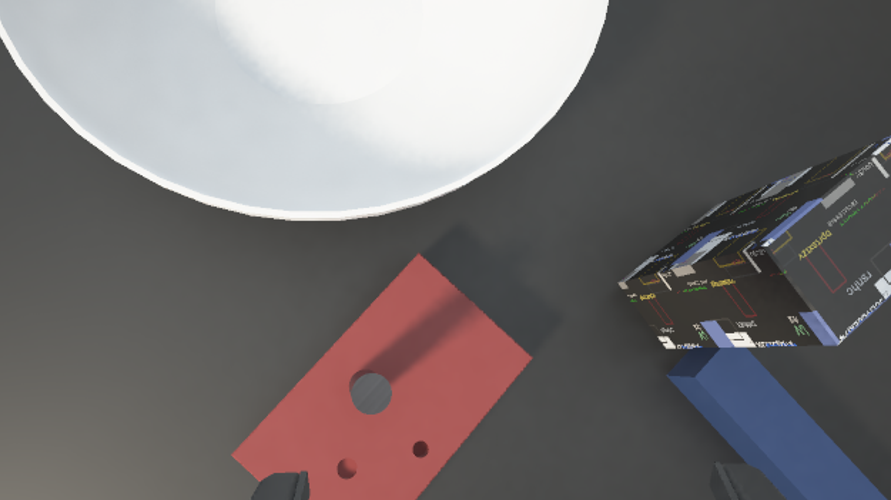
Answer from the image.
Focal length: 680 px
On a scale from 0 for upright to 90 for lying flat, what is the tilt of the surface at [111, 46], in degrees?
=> 50
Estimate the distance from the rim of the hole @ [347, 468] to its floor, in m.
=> 0.004
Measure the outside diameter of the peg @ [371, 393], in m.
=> 0.012
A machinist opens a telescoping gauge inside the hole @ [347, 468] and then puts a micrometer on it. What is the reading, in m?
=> 0.007
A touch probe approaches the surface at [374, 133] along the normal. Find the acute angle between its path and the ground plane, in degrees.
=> 57
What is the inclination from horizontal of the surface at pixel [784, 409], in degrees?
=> 0
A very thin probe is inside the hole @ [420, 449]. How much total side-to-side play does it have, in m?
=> 0.006
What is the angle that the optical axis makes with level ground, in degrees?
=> 78
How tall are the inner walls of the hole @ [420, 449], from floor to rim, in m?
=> 0.006
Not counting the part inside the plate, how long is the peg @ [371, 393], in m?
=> 0.054
